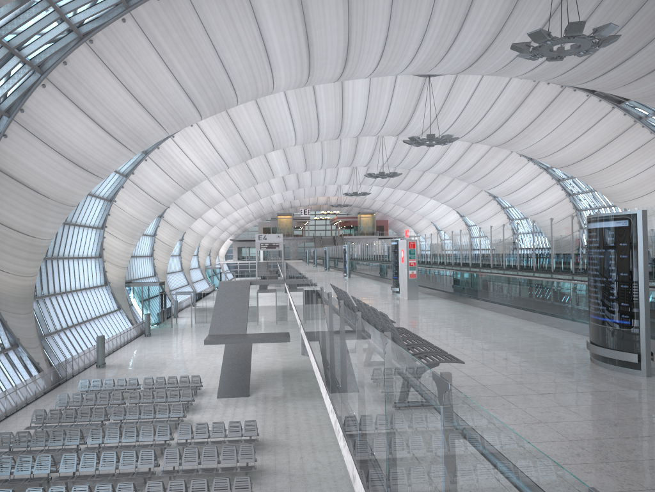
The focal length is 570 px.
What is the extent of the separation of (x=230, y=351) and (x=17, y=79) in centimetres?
1574

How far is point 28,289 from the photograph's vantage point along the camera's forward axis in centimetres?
2904

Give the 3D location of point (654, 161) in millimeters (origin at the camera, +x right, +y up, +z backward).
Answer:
(26915, 6919, -46664)

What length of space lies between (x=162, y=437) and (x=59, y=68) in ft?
50.3

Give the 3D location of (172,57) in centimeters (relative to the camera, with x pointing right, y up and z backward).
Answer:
(-684, 828, -2501)

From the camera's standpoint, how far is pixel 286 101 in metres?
42.2

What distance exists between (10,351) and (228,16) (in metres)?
18.7

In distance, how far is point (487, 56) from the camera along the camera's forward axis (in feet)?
101

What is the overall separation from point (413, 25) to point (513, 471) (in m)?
28.4

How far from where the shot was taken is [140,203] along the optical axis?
44.7m

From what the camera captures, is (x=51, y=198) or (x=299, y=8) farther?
(x=51, y=198)

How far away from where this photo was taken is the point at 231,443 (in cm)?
1821

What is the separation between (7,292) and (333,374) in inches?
1072

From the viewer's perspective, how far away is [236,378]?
89.0 feet

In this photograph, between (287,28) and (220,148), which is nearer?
(287,28)

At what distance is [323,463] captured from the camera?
17394mm

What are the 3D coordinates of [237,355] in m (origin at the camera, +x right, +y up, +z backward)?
(-4.61, -5.63, -29.12)

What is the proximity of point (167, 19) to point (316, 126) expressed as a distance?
23333 mm

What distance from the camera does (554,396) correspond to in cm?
562

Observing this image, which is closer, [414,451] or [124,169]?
[414,451]

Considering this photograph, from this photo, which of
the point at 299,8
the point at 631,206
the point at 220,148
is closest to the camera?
the point at 299,8

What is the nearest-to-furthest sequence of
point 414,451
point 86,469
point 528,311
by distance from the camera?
point 414,451, point 528,311, point 86,469

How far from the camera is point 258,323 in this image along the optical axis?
172 ft
